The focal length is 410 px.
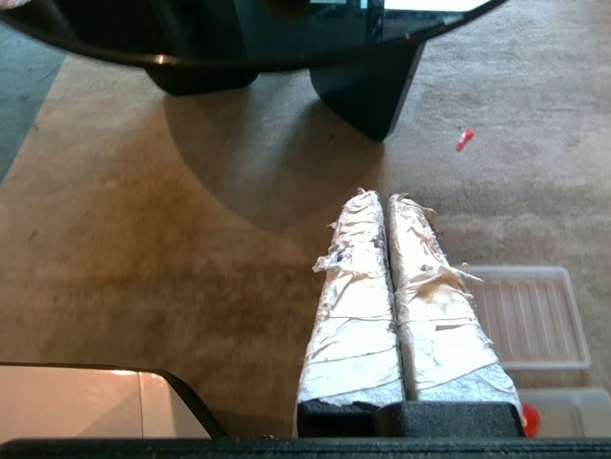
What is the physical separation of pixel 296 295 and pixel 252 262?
0.367 feet

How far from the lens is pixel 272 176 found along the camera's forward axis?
2.970 feet

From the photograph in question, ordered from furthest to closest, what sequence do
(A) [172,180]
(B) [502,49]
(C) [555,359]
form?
(B) [502,49] → (A) [172,180] → (C) [555,359]

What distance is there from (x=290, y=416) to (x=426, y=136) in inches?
25.58

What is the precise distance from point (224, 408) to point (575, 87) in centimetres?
107.7

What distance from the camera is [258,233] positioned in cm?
84.1

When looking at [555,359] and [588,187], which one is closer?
[555,359]

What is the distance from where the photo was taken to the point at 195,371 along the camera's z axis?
2.381ft

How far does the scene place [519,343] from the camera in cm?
68.5

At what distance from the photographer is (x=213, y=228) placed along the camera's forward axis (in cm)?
85.6

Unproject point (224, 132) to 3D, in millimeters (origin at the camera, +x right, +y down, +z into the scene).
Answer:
(-186, -222, 974)

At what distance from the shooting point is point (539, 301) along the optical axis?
0.716m

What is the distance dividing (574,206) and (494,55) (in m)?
0.475

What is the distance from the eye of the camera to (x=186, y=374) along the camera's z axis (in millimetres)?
724

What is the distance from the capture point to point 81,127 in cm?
101.7

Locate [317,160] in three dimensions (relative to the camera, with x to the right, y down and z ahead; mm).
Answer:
(27, -151, 914)

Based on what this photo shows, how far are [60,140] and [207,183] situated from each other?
14.97 inches

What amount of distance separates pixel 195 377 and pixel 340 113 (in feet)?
2.089

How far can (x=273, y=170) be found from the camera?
35.86 inches

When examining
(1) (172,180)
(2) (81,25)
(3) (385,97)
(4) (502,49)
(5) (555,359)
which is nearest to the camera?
(2) (81,25)

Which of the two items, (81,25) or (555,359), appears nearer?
(81,25)

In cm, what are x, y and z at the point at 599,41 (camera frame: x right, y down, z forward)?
(79.9, -51.1, 103.4)

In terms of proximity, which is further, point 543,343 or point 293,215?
point 293,215
